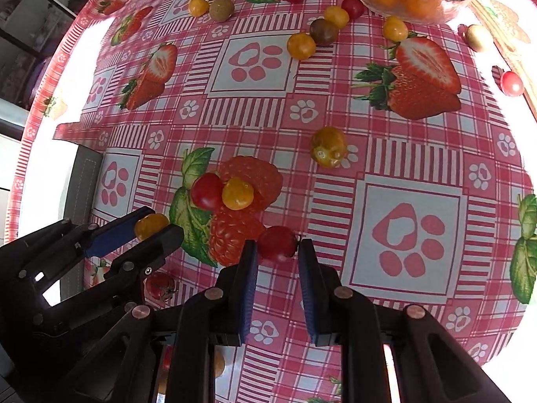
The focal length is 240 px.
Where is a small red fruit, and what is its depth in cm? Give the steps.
Position in the image: (207, 189)
Edge pixels: (205, 210), (207, 172)
Size in the image = √((207 − 205)² + (210 − 172)²) = 38 px
Actual size ≈ 2.4 cm
Distance from the camera = focal length × actual size ÷ size in the image = 240 × 2.4 ÷ 38 = 15.2 cm
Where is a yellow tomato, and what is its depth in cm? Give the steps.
Position in the image: (238, 194)
Edge pixels: (229, 208), (245, 181)
Size in the image = √((245 − 229)² + (208 − 181)²) = 31 px
Actual size ≈ 2.0 cm
Distance from the camera = focal length × actual size ÷ size in the image = 240 × 2.0 ÷ 31 = 15.5 cm
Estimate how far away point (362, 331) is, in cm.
5.8
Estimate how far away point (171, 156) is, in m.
0.181
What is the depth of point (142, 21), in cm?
25.5
